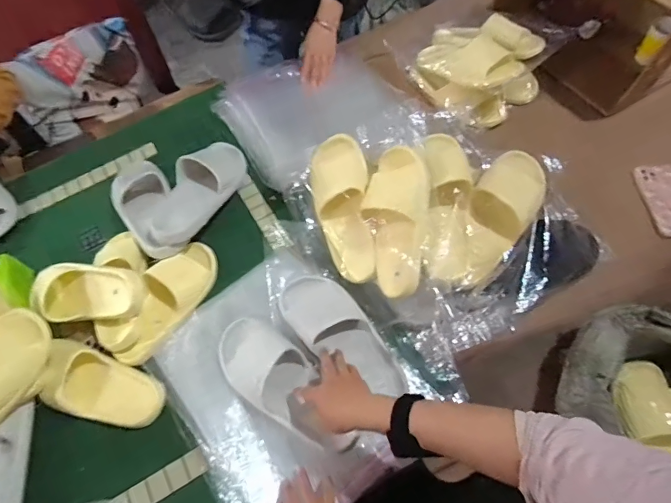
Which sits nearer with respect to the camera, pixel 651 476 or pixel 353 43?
pixel 651 476

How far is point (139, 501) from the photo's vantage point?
610mm

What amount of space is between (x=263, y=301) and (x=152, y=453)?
0.29 meters

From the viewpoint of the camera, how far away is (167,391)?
66.3 cm

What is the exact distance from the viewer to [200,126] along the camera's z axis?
93.4cm

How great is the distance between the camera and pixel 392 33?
95.4 centimetres

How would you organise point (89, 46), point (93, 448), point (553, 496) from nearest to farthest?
point (553, 496) < point (93, 448) < point (89, 46)

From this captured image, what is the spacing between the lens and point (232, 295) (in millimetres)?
733

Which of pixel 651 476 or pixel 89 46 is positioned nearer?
pixel 651 476

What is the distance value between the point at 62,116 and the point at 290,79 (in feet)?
2.21

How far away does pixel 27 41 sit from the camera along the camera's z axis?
108.6cm

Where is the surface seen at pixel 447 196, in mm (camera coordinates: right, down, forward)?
(173, -85, 647)

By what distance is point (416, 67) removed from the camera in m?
0.94

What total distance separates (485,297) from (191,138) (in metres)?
0.71

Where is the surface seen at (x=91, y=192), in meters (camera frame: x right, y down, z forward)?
(-0.530, -0.128, 0.886)

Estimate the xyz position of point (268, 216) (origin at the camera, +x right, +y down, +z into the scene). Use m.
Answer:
(-0.134, -0.070, 0.824)

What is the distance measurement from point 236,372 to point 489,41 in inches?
31.04

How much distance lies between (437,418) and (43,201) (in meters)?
0.89

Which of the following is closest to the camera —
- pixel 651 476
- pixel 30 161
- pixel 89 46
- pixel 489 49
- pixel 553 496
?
pixel 651 476

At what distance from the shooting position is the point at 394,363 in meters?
0.65

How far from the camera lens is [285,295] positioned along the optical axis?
718mm

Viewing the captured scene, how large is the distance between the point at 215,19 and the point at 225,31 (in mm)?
33

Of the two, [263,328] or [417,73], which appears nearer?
[263,328]
